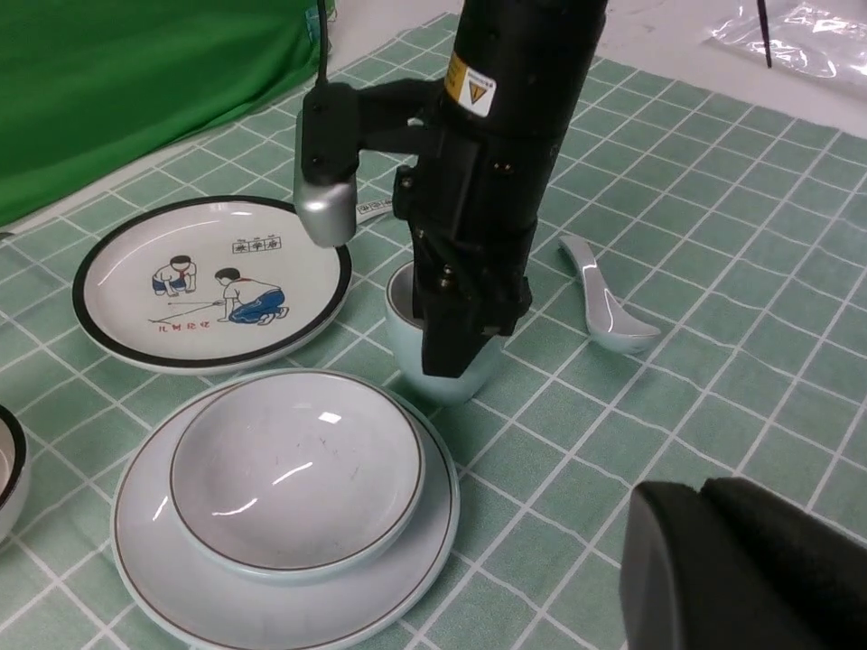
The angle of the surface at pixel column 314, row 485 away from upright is 77°.
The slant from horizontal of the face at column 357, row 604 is 15°.
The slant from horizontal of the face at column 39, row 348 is 0°.
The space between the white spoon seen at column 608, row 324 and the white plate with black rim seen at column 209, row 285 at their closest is 155 millimeters.
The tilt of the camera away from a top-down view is 48°.
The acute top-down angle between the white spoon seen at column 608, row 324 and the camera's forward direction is 21°.
